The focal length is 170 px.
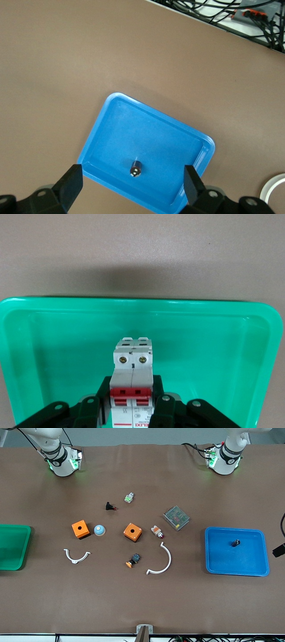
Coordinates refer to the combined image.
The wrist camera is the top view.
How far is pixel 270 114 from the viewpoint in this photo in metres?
0.49

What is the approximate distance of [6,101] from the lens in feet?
1.75

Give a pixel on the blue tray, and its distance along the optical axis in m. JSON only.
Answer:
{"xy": [151, 129], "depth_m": 0.512}

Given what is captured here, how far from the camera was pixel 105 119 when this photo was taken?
0.51 metres

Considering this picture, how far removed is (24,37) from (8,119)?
0.847 feet

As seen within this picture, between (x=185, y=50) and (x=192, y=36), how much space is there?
4.5cm

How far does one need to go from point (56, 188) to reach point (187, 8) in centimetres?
54.6

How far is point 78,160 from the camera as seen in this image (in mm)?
500

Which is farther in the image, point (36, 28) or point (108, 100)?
point (36, 28)

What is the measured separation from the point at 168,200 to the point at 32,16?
690 millimetres

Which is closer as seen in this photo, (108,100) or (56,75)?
(108,100)

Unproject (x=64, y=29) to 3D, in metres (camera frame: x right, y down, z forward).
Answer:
(-0.237, -0.236, 0.513)

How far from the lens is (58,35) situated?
51.5 centimetres

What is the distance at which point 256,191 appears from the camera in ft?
1.65

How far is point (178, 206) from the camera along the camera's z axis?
1.613 ft

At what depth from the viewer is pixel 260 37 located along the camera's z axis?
484 millimetres

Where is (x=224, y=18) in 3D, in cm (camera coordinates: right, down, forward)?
(23.1, -25.7, 48.9)

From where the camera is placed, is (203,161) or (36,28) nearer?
(203,161)
